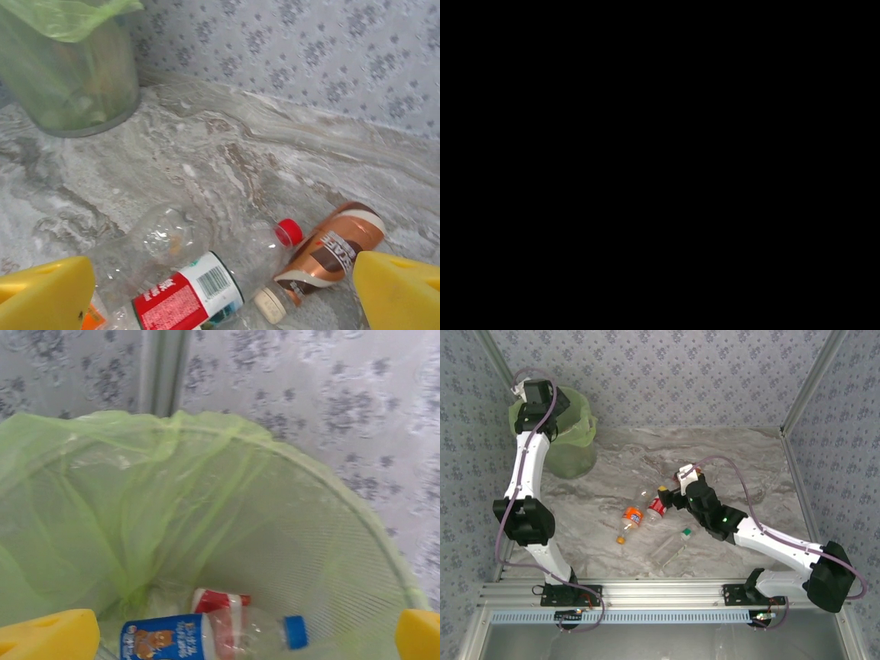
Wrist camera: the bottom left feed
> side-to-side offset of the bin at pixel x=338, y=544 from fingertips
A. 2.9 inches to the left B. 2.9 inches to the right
B. 2.9 inches to the right
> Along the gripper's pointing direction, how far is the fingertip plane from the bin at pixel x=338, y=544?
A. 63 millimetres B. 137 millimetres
B. 137 millimetres
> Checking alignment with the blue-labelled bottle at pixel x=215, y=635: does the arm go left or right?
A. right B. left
B. left
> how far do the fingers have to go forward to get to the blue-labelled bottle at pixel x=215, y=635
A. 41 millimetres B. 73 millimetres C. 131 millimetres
C. 131 millimetres
